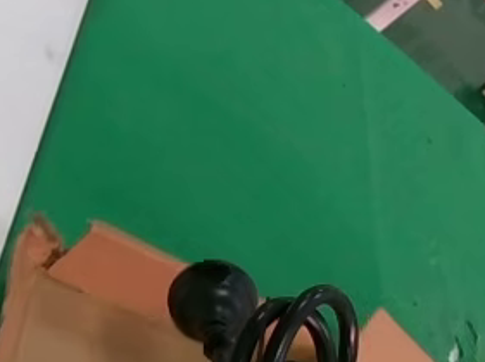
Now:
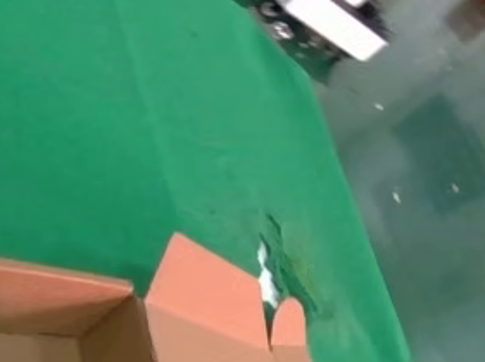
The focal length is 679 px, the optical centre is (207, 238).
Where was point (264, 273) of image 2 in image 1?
out of view
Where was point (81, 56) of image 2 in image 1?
[327, 141]
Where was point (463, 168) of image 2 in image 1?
out of view
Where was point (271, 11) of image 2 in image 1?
out of view
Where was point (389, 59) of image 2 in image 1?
out of view
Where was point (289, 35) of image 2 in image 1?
out of view
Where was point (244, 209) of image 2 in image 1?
[445, 309]
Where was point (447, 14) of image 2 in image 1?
out of view
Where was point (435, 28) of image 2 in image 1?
out of view
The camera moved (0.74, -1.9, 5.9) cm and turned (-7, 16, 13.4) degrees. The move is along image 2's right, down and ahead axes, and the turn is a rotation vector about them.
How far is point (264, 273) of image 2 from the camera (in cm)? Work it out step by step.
Same point in image 1: out of view, so can't triangulate
Depth by eye ~ 56.2 cm
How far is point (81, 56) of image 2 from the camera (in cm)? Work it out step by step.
Same point in image 1: (327, 141)
Lens distortion: small
Without the rotation = (327, 141) rotated by (7, -16, -13.4) degrees = (102, 52)
Disparity in x = 102 - 81 = 21 px
Pixels from centre = 102 - 207 = -105 px
Depth = (focal length * move right - pixels from centre * move ahead) / disparity = (679 * 0.74 - (-105) * 5.9) / 21 = (502.46 - (-619.5)) / 21 = 1121.96 / 21 = 53.4 cm
